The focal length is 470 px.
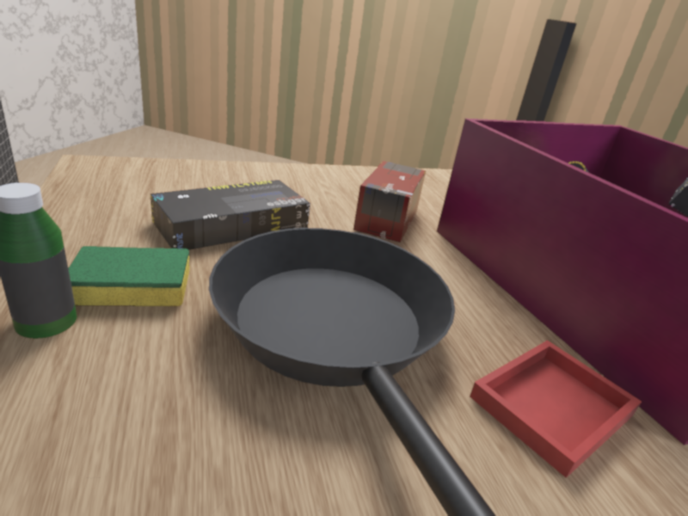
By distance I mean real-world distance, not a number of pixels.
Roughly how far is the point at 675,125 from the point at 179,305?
271.9 centimetres

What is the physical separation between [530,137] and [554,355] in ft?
1.147

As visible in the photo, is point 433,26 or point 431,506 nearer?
point 431,506

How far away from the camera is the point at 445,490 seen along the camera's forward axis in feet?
0.859

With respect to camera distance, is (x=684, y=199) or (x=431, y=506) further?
(x=684, y=199)

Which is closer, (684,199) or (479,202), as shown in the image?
(684,199)

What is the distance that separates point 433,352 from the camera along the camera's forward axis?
0.463 meters

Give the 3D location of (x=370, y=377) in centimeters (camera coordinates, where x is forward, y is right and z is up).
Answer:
(36.2, 2.0, -9.2)

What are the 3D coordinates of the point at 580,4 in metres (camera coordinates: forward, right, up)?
(2.264, 1.136, 1.218)

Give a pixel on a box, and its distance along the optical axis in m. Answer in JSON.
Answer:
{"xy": [226, 213], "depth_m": 0.579}

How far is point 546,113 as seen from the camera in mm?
2421

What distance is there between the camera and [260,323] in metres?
0.460

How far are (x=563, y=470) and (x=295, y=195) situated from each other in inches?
17.92

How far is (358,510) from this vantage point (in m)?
0.311

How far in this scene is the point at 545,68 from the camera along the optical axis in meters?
2.345

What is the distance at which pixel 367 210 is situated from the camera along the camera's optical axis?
65.6 cm

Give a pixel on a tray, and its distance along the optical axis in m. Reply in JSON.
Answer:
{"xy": [555, 405], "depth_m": 0.417}

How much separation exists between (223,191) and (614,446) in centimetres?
52.1

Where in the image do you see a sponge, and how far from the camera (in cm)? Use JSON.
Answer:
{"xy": [129, 276], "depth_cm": 45.7}

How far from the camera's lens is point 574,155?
2.393ft
